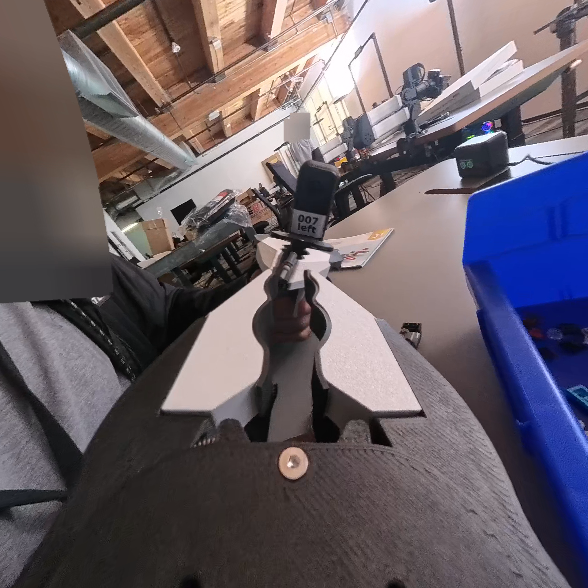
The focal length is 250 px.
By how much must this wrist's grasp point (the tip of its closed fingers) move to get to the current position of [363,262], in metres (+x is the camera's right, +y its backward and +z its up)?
(0.115, -0.252, 0.036)

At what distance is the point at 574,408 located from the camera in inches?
5.31

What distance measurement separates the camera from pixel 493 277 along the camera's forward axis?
6.99 inches

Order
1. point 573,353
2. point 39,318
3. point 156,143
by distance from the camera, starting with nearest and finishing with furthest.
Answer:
point 573,353, point 39,318, point 156,143

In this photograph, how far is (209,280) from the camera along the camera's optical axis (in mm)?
3982

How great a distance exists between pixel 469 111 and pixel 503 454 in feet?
4.490

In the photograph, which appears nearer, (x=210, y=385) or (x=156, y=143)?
(x=210, y=385)

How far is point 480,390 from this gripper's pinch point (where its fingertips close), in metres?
0.151

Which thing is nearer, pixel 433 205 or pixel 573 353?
pixel 573 353

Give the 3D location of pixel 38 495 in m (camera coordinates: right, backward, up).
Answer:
(-0.158, -0.152, -0.124)

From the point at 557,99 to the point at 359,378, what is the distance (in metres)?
4.640

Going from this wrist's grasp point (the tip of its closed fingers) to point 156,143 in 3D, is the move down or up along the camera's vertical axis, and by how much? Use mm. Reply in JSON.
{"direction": "up", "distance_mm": 2528}

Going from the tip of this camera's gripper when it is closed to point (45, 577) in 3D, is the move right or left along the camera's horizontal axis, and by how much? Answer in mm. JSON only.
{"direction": "left", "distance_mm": 38}

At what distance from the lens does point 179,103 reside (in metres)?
4.581

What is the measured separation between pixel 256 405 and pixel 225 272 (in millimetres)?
2824

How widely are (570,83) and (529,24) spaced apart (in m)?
1.390

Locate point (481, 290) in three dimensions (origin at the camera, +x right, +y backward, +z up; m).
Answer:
(0.129, -0.170, 0.002)

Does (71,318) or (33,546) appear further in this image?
(71,318)

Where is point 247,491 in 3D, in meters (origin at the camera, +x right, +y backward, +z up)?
(-0.009, -0.046, -0.037)

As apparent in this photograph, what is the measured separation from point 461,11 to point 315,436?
502.3 centimetres

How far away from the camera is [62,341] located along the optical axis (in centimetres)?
22.4

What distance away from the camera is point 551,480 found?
0.288 ft

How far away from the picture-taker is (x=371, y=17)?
12.886ft

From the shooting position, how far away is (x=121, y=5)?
2164mm

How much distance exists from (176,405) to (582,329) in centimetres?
24.2

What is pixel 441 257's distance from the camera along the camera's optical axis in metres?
0.316

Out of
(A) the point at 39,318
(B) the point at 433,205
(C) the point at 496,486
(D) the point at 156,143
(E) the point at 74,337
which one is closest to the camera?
(C) the point at 496,486
